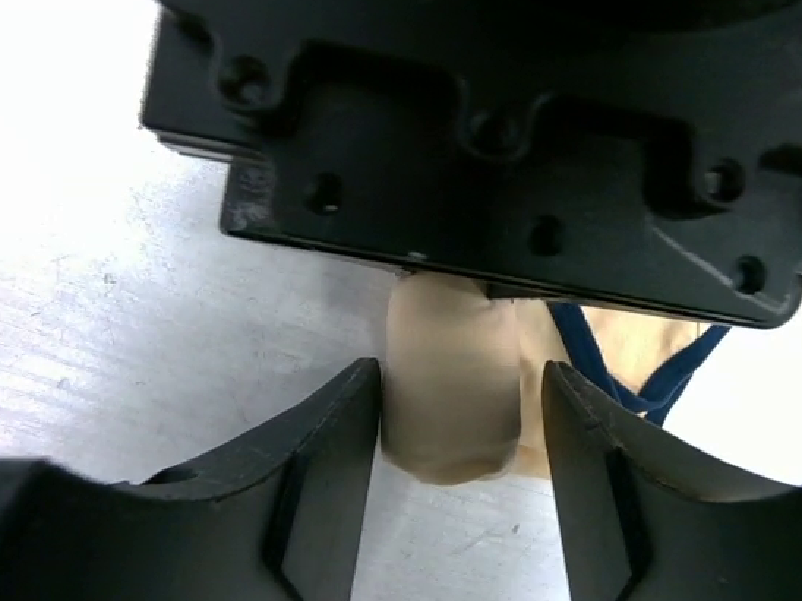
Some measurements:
what depth is the small tan soft-cloth underwear seen at <469, 356> at
The small tan soft-cloth underwear seen at <469, 356> appears at a camera distance of 0.138 metres.

Sideways, where's the small roll seen at <450, 429> compared to the fingertips?
The TCP must translate sideways to align with the small roll seen at <450, 429>, by 0.001 metres to the right.

The gripper needs to line up with the small tan soft-cloth underwear seen at <469, 356>; what side-to-side move does that take?
The left/right gap between the gripper fingers and the small tan soft-cloth underwear seen at <469, 356> measures 0.006 metres to the right.

